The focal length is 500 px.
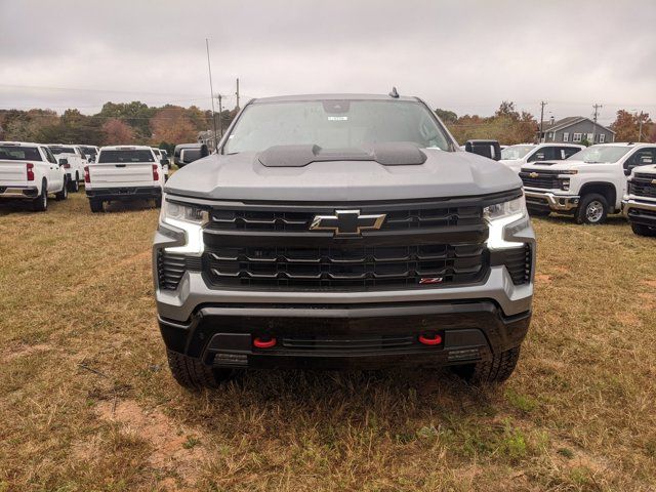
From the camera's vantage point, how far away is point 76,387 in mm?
3363

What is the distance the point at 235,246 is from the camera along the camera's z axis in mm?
2477

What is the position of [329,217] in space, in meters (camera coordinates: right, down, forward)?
(0.01, -0.14, 2.39)

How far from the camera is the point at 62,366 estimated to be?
3.69 m

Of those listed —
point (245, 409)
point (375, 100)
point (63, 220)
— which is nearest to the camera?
point (245, 409)

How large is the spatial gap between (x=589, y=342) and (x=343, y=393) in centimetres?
221

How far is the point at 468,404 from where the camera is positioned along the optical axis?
3111mm

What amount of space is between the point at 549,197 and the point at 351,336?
32.6ft

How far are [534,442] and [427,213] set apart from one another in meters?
1.36

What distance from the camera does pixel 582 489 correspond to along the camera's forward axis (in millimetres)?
2312

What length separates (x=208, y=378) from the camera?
3.09 meters

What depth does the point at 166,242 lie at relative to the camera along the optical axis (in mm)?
2613

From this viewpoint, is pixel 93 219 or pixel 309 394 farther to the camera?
pixel 93 219

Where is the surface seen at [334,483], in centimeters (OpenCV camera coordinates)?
(3, 113, 237)

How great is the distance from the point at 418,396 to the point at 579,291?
3.27 m

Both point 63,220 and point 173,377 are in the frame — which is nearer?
point 173,377

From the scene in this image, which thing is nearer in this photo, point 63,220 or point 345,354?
point 345,354

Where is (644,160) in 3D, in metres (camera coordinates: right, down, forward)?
(7.16, -1.94, 11.28)

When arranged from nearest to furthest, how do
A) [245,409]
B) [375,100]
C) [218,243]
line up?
[218,243] → [245,409] → [375,100]

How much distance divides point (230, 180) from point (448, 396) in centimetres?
194

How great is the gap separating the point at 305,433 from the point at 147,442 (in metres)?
0.88

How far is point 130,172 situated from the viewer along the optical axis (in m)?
13.0

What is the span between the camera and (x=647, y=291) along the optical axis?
5648 millimetres
